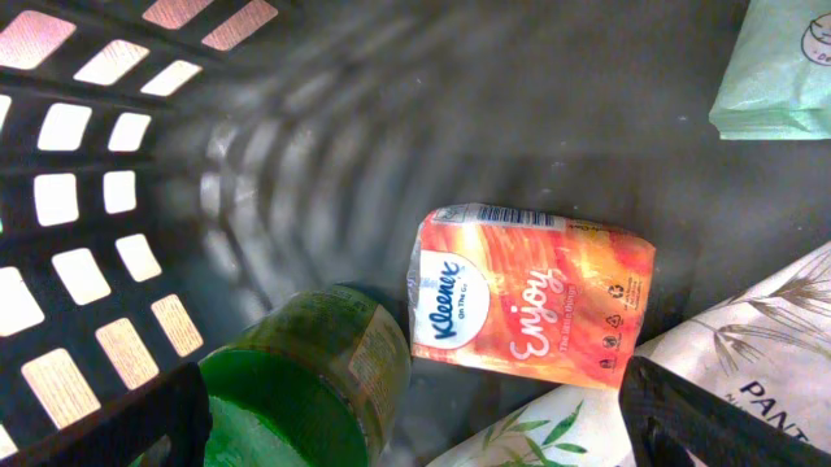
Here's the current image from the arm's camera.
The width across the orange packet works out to 3 inches.
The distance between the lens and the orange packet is 5 inches.
